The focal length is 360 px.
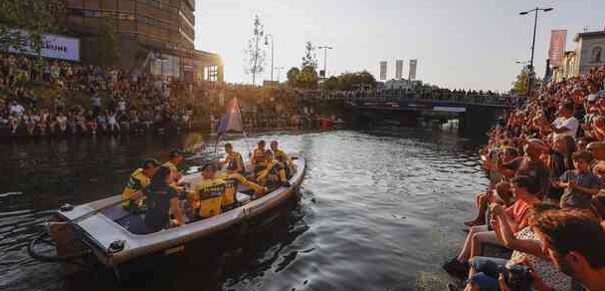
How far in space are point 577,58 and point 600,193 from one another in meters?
65.2

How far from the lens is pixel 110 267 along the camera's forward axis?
5.60 m

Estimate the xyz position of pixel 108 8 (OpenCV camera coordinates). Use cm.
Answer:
(-2775, -1961, 5128)

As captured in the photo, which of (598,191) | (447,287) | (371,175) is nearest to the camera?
(598,191)

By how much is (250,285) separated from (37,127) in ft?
71.0

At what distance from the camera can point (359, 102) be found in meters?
53.8

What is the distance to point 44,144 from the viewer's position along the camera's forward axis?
64.3 feet

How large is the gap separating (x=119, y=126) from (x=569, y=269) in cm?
2779

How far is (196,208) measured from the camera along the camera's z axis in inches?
280

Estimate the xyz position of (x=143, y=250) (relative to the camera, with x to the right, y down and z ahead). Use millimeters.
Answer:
(-2451, 1620, 5554)

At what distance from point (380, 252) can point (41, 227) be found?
748 cm

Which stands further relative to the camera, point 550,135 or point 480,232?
point 550,135

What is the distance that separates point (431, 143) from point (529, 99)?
937 centimetres

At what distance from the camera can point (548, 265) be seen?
378 cm

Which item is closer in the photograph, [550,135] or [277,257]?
[277,257]

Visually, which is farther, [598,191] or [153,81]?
[153,81]

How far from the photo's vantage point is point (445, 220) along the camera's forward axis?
9858 millimetres

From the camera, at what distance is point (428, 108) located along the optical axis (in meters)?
45.4

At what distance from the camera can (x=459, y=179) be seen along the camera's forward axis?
15.5 meters

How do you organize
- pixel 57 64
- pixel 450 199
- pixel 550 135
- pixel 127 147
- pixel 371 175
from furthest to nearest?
pixel 57 64, pixel 127 147, pixel 371 175, pixel 450 199, pixel 550 135

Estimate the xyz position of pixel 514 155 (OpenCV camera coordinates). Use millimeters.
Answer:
(4474, 220, 7644)

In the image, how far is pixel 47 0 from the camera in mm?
28547

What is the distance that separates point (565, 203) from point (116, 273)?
21.3 ft
